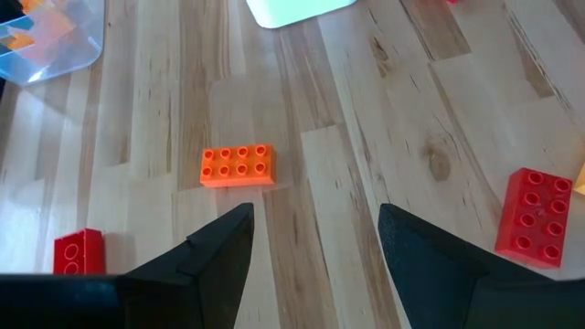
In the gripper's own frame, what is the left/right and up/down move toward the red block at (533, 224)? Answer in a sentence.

Shift 153 millimeters right and 50 millimeters down.

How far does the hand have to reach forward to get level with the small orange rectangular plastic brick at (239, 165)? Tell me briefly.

About 144 millimeters along the axis.

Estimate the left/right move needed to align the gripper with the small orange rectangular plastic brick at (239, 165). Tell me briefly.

From here, 59 millimeters left.

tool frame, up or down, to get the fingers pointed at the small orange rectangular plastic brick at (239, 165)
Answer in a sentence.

Move down.

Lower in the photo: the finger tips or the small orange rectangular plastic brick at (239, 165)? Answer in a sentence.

The finger tips are lower in the photo.

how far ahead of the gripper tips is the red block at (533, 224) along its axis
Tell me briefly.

Something like 79 millimeters.

